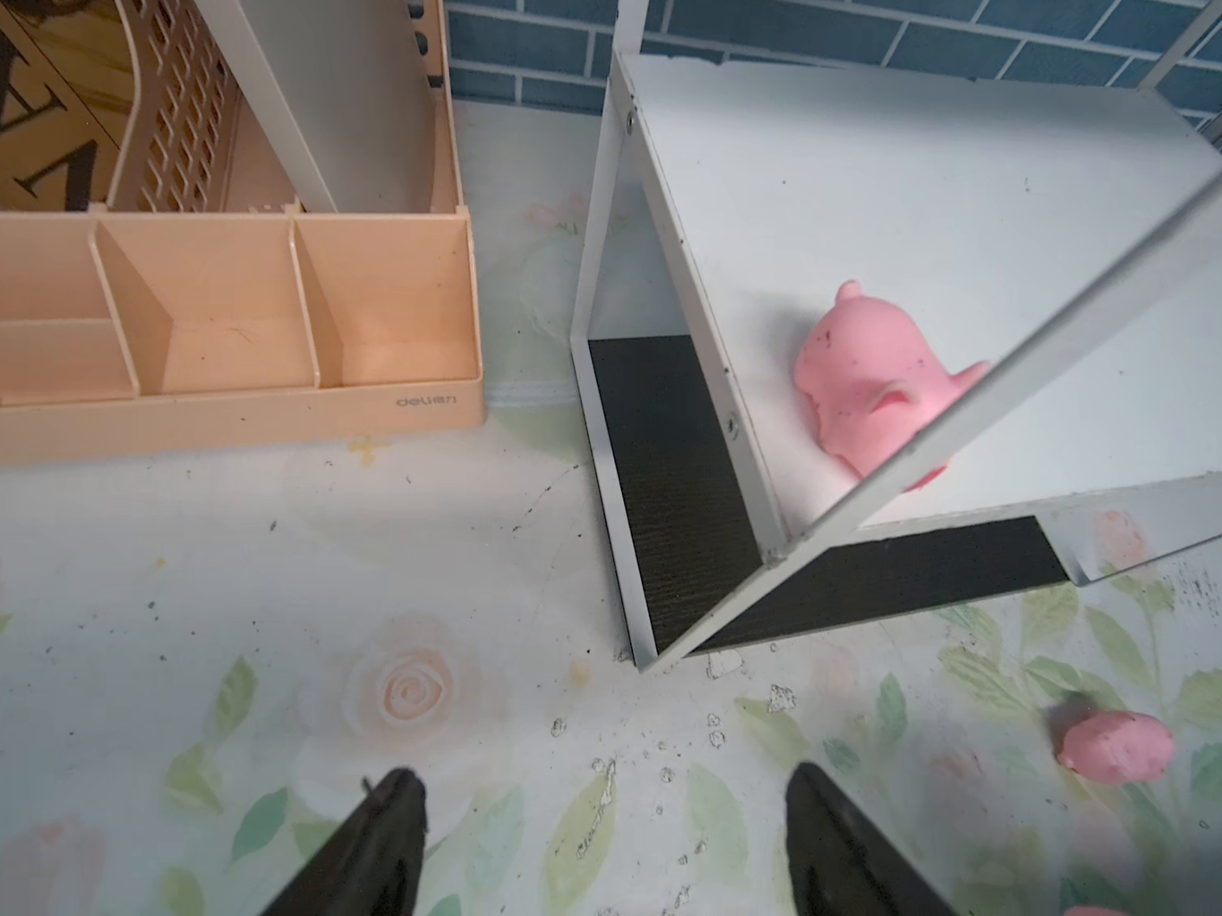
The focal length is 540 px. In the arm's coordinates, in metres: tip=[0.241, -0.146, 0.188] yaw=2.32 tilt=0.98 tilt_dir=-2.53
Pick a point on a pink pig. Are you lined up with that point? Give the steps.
Pink pig: pixel (874, 382)
Spot straight below the gripper: (530, 781)
Offset right in the image ~ 0.062 m
Offset up in the image ~ 0.075 m
Image right, in the arm's axes = (cos(yaw), sin(yaw)) = (cos(2.32), sin(2.32)) = (-0.681, 0.732)
Image up, in the arm's axes = (-sin(yaw), cos(yaw)) = (-0.732, -0.681)
Move = offset right * image right + offset up * image up = 0.062 * (-0.681, 0.732) + 0.075 * (-0.732, -0.681) = (-0.097, -0.006) m
New position = tip + move = (0.241, -0.146) + (-0.097, -0.006) = (0.144, -0.152) m
Length of the move = sqrt((-0.097)**2 + (-0.006)**2) = 0.097 m
Lined up (within 0.02 m)? 0.097 >= 0.02, so no
